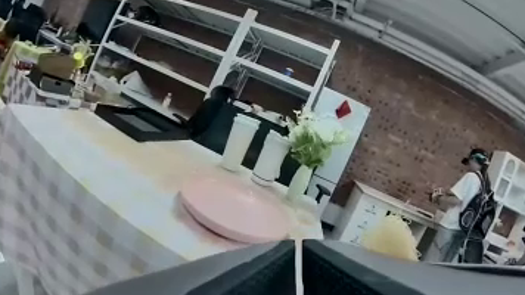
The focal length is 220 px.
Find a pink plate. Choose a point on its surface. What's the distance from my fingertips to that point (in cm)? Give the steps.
Where the fingertips would meet: at (312, 235), depth: about 11.0 cm
Pink plate: at (239, 211), depth: about 46.0 cm
Forward = object depth - fingertip depth = 46.0 - 11.0 = 35.0 cm
Right of the fingertips: about -13.2 cm
Down from the fingertips: about 11.8 cm
Distance = sqrt(forward^2 + right^2 + down^2) = sqrt(35.0^2 + (-13.2)^2 + 11.8^2) = 39.2 cm
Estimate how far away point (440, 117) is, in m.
2.658
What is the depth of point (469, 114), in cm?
262.9
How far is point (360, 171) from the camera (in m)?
2.720
